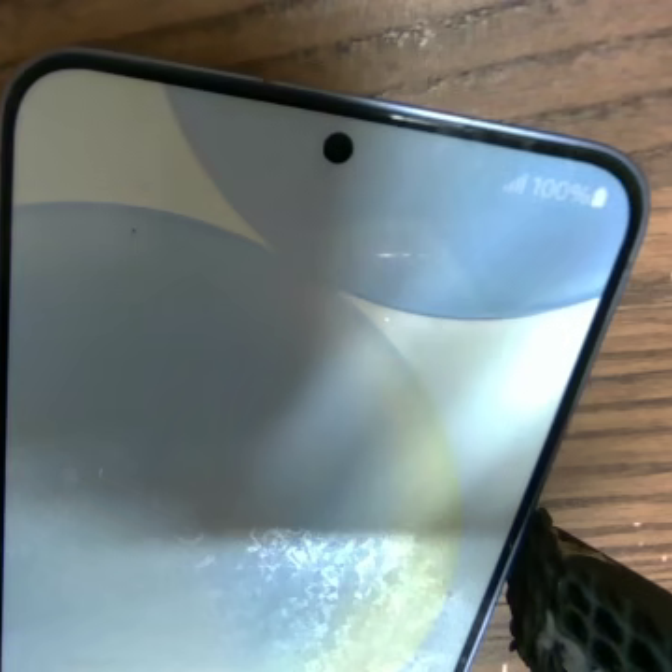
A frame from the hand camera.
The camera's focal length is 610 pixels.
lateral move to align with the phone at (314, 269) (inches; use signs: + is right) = 0.3
